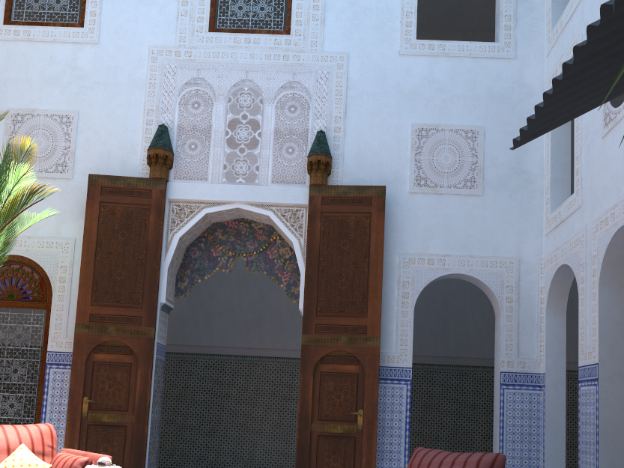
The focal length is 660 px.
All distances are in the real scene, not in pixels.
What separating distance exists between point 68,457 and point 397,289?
2.57 m

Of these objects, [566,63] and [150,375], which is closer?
[566,63]

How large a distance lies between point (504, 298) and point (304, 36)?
2568 mm

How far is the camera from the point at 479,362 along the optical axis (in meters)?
6.96

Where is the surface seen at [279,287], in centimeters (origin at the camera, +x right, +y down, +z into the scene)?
(-36, 59, 725)

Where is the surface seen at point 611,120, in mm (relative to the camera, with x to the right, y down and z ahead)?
(1717, -643, 3873)

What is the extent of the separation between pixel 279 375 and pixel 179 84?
10.5 ft

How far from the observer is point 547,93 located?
2.73 m

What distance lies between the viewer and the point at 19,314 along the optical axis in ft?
23.8

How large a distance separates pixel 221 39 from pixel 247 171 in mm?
1103

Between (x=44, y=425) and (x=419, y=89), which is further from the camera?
(x=419, y=89)

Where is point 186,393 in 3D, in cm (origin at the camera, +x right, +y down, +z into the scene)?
(-136, 172, 697)

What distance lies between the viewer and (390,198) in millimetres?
5083

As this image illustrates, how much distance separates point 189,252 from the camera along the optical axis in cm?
531

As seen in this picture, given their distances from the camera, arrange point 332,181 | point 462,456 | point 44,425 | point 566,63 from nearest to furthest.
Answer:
point 566,63 → point 462,456 → point 44,425 → point 332,181

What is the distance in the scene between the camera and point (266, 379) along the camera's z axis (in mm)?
6985

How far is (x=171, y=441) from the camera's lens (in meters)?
6.84

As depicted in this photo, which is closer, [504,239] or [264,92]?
[504,239]

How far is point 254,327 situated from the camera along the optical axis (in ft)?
23.4

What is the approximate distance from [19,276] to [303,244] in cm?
217

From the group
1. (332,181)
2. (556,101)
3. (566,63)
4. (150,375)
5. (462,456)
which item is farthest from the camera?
(332,181)

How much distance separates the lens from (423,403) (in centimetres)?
686

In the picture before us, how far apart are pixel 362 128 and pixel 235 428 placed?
11.5 ft
